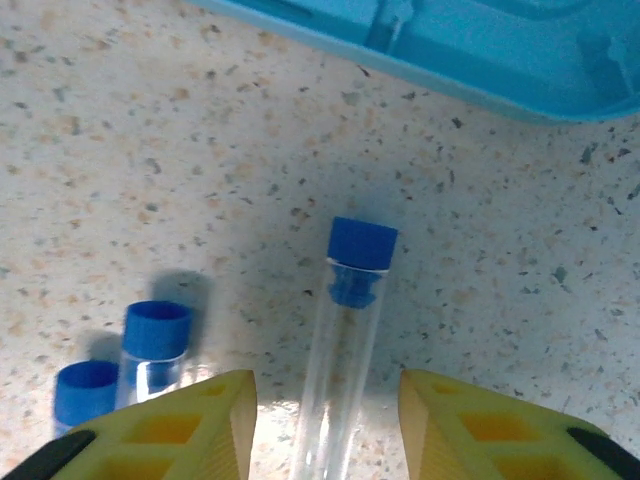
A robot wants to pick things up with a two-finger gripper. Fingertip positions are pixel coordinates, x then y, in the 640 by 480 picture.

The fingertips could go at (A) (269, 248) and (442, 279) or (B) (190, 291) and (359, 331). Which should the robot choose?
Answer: A

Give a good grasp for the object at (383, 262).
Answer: [[283, 254], [430, 268]]

